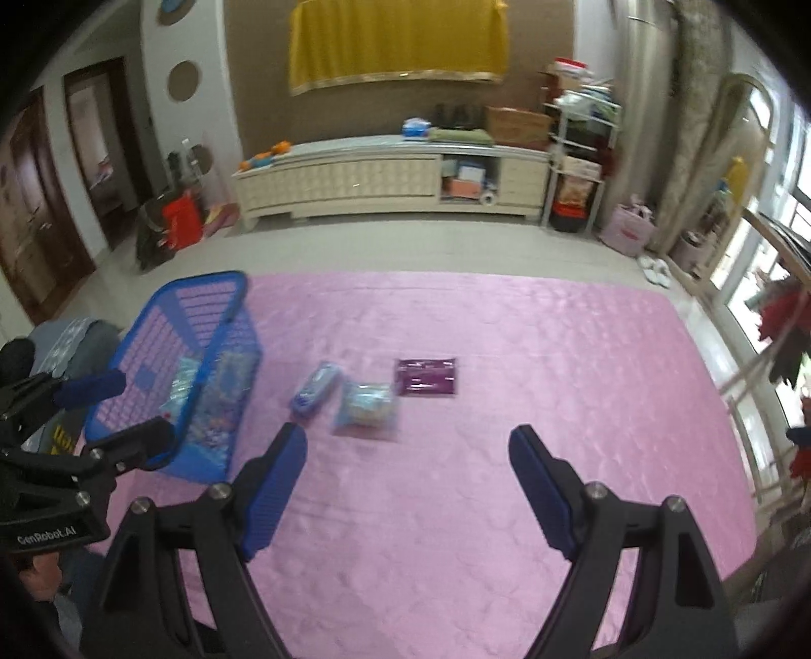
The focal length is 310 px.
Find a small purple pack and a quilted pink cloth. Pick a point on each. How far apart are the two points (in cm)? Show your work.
Small purple pack: pixel (415, 376), depth ≈ 36.4 cm
Quilted pink cloth: pixel (409, 545), depth ≈ 23.6 cm
Difference across the image ≈ 14.3 cm
Depth difference = 36.4 − 23.6 = 12.8 cm
Straight-line distance = √(difference across the image² + depth difference²) = √(14.3² + 12.8²) = 19.2 cm
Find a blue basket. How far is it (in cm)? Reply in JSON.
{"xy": [198, 319], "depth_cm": 37.1}
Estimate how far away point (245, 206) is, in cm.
142.1
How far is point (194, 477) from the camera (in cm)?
23.8
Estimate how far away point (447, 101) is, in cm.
128.8
